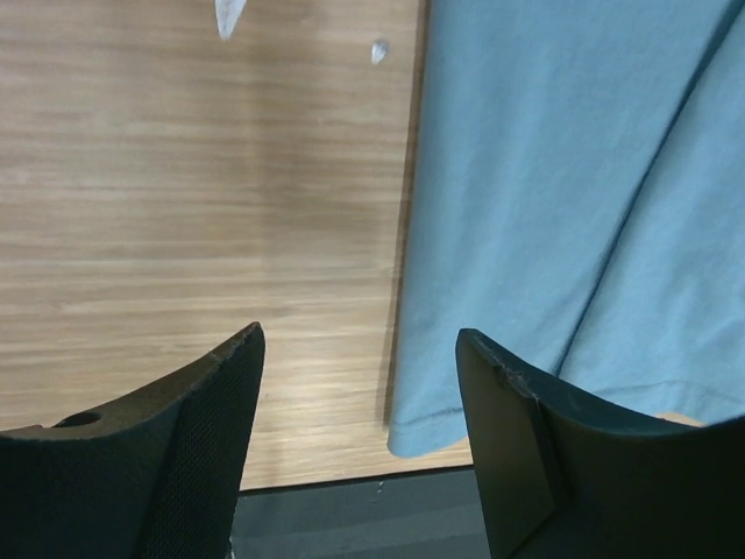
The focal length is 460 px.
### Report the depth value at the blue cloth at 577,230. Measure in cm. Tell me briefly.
Looks like 19.7 centimetres.

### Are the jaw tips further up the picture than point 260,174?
No.

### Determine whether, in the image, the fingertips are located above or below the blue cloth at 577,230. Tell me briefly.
In the image, the fingertips are below the blue cloth at 577,230.

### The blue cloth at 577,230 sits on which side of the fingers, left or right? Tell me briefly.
Right.

